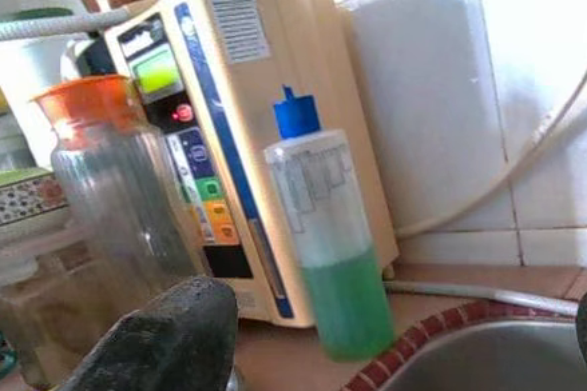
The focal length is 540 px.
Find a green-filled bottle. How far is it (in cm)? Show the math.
Position in the image: (314, 176)
Opposite edges: (288, 87), (368, 357)
Size in the image = √((368 - 288)² + (357 - 87)²) = 282 px
Physical size ≈ 20.2 cm
Depth = focal length × physical size / size in the image = 540 × 20.2 / 282 = 38.7 cm
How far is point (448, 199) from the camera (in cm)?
50.9
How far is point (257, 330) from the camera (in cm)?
49.8
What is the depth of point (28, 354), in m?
0.453
